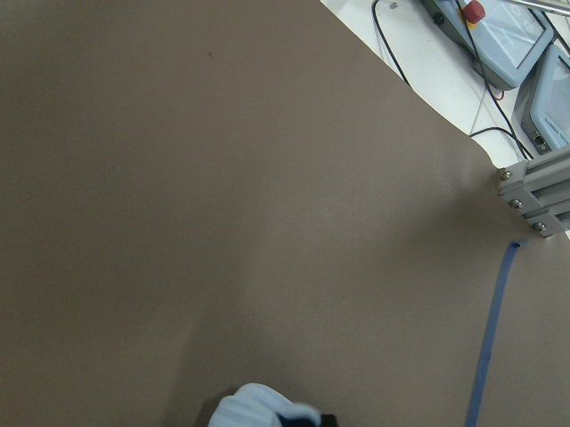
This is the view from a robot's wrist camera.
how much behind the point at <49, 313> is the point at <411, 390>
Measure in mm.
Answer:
Estimated 77 millimetres.
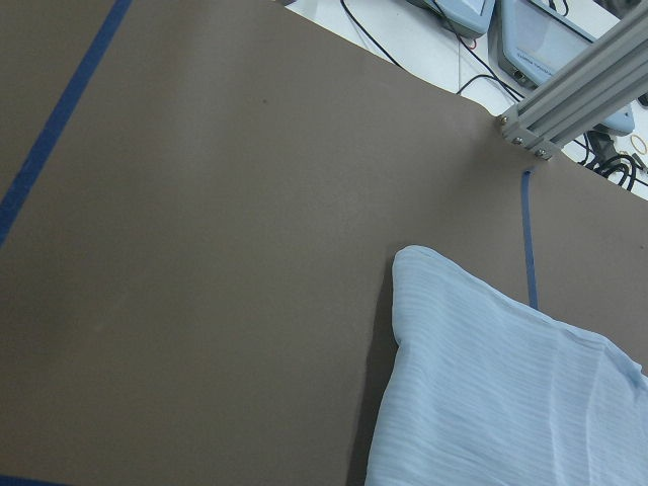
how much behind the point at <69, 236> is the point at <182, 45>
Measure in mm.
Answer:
Estimated 90 millimetres.
